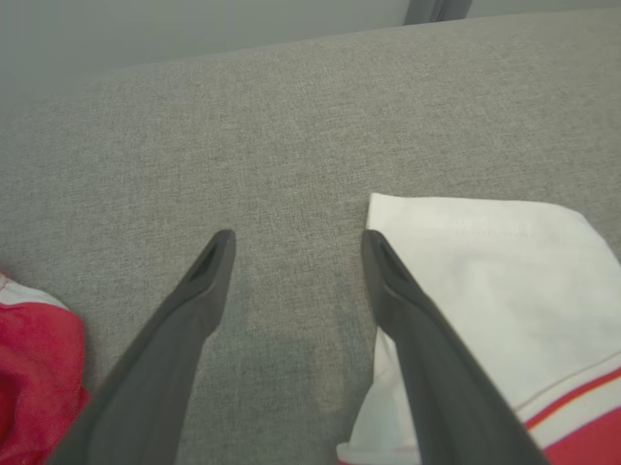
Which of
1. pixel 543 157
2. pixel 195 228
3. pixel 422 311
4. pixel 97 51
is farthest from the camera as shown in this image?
pixel 97 51

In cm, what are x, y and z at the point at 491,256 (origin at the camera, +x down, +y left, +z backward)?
(1.1, -8.1, -14.7)

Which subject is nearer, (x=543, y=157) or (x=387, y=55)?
(x=543, y=157)

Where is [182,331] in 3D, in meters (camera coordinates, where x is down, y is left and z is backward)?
(0.023, 0.029, -0.071)

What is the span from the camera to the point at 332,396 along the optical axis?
13.6 centimetres

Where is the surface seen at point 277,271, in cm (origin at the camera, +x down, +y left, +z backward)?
(1.9, 1.6, -15.2)

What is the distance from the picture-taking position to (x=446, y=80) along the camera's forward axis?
0.667ft

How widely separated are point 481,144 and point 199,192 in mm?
160

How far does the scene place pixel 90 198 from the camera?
16.3 cm

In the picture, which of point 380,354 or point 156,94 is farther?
point 156,94

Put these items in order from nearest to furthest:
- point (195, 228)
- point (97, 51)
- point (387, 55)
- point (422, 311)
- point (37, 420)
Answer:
1. point (422, 311)
2. point (37, 420)
3. point (195, 228)
4. point (387, 55)
5. point (97, 51)

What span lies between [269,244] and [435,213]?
0.273 feet

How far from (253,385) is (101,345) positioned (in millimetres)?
73

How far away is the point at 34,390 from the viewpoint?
112 millimetres

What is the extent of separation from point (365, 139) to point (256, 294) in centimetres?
10.6

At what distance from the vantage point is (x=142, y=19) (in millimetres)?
415

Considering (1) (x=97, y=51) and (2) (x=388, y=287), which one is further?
(1) (x=97, y=51)

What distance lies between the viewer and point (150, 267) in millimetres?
150

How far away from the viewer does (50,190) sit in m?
0.17

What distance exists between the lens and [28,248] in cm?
15.2

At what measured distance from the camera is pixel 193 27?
444 mm

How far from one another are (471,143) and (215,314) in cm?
16.9

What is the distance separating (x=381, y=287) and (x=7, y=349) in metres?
0.15
